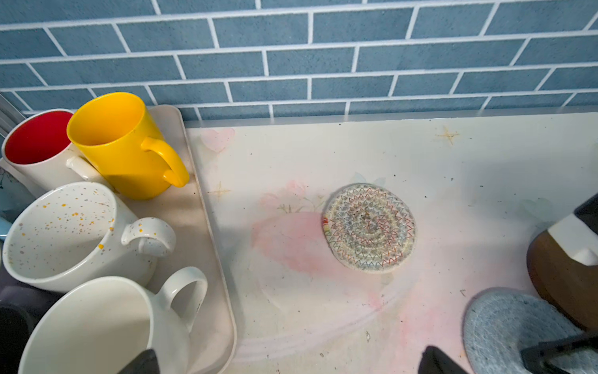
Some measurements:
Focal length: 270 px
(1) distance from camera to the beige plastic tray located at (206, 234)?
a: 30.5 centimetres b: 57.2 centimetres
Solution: a
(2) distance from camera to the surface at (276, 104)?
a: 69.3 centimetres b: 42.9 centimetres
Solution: b
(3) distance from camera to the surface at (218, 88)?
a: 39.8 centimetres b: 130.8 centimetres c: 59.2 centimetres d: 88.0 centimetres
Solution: a
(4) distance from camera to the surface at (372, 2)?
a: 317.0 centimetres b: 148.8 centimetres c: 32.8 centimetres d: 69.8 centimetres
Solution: c
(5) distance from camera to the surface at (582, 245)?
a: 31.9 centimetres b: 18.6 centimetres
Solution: b
